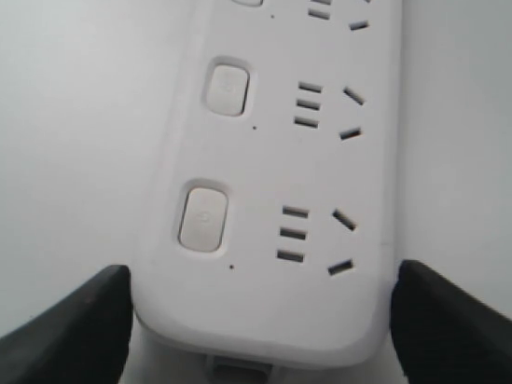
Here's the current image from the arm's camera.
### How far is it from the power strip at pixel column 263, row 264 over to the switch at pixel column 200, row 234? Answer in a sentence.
Going straight from the power strip at pixel column 263, row 264 to the switch at pixel column 200, row 234 covers 0.7 inches.

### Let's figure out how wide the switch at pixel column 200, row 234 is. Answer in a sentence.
For the switch at pixel column 200, row 234, the width is 0.4 inches.

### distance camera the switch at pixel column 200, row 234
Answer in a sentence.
The distance between the lens and the switch at pixel column 200, row 234 is 4.8 inches.

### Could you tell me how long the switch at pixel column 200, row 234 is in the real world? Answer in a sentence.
Lengthwise, the switch at pixel column 200, row 234 comes in at around 0.7 inches.

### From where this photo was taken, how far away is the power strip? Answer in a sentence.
The camera is separated from the power strip by 4.8 inches.

